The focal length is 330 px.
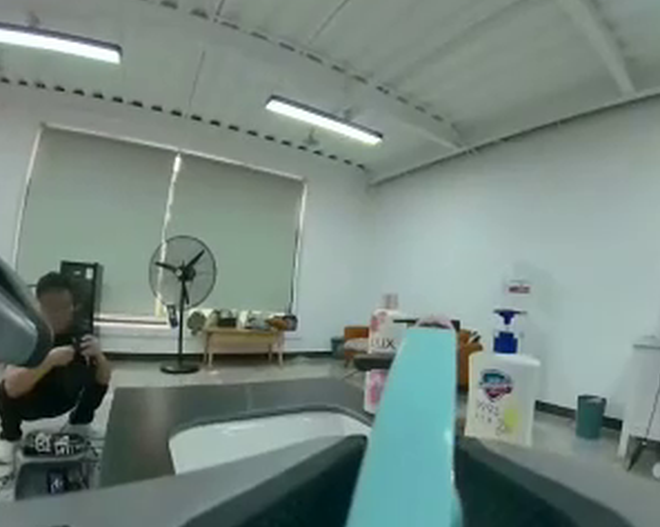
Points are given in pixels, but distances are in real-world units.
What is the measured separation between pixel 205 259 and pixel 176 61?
1.930 meters

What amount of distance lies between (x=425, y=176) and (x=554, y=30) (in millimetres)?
2536

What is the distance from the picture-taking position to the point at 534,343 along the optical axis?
249.2 centimetres

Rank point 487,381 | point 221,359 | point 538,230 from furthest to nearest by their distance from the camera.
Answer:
point 221,359 > point 538,230 > point 487,381

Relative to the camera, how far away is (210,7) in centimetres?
219.7

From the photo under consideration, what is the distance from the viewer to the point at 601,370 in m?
2.030

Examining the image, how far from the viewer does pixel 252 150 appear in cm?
454.1

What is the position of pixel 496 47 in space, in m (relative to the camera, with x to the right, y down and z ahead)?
(1.179, -1.688, 2.124)

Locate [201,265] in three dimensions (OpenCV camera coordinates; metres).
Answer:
(-1.368, 0.017, 3.623)

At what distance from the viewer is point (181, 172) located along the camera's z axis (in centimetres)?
424.7

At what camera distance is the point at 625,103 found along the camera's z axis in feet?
6.676

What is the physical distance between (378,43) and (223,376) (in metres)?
3.387

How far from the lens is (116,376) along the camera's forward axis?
10.304 feet

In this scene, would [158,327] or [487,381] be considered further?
[158,327]

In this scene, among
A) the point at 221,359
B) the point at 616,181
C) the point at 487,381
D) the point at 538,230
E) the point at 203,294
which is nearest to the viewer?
the point at 487,381

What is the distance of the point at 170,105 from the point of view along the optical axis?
3761 mm

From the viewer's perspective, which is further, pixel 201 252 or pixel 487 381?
pixel 201 252

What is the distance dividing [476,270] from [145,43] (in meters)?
3.815

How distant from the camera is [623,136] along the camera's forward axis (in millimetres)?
2058

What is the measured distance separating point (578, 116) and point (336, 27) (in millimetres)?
2268

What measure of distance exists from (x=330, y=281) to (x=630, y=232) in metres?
3.845

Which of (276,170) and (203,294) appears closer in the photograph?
(203,294)

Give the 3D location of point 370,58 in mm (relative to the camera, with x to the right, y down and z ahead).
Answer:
(265, -1720, 2611)
